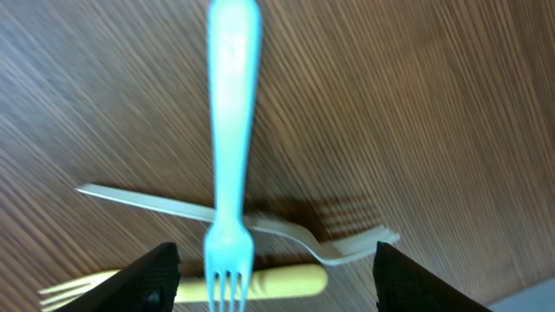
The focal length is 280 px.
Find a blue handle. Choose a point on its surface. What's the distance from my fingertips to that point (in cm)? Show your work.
Where the fingertips would meet: pixel (275, 256), depth ≈ 9.5 cm
Blue handle: pixel (234, 14), depth ≈ 11.8 cm
Forward = object depth - fingertip depth = 11.8 - 9.5 = 2.3 cm
Right of the fingertips ≈ -1.8 cm
Down from the fingertips ≈ -9.4 cm
Distance = √(forward² + right² + down²) = √(2.3² + (-1.8)² + (-9.4)²) = 9.8 cm
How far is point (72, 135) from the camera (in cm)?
13.6
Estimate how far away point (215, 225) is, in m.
0.143
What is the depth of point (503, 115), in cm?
15.9
